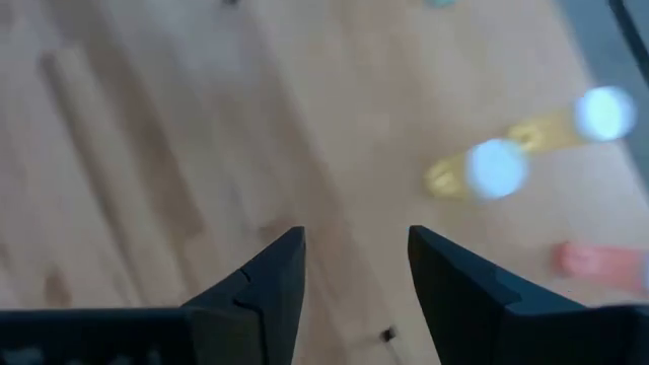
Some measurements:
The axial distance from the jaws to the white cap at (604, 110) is 6.5 cm.
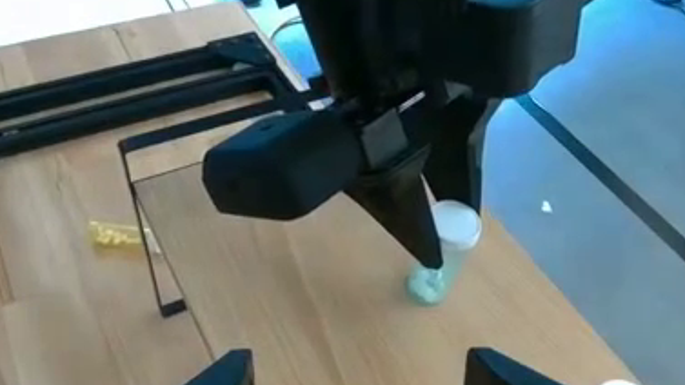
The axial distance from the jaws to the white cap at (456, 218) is 18.5 cm.
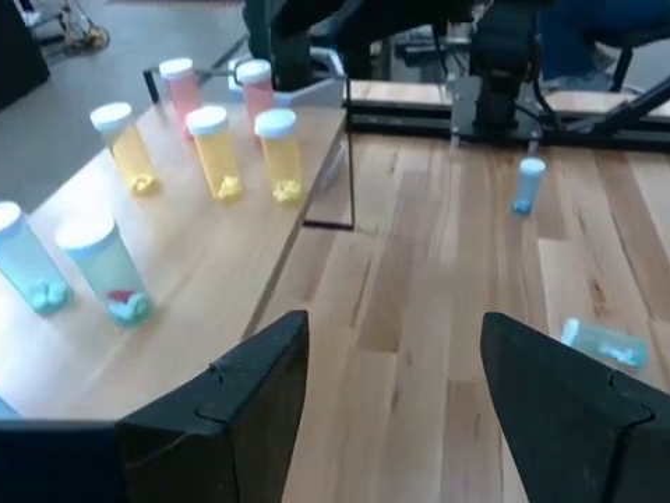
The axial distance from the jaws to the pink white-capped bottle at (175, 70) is 28.6 cm.
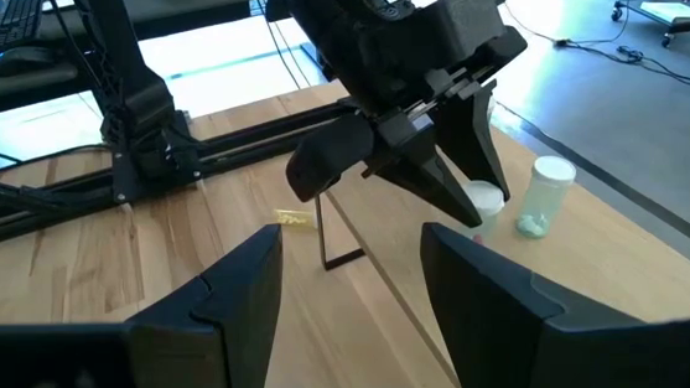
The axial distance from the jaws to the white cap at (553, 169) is 16.2 cm.
